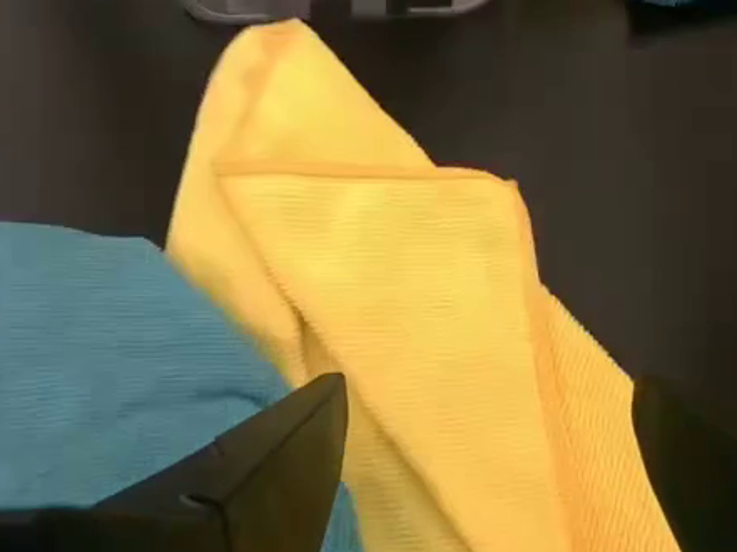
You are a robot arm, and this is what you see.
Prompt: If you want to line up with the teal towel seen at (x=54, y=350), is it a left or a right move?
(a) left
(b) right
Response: a

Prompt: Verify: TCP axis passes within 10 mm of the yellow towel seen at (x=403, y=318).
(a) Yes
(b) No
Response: b

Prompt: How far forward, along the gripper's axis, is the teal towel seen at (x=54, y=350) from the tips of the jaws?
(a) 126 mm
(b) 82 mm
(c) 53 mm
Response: c

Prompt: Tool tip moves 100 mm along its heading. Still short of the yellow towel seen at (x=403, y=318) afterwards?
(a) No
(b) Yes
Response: a

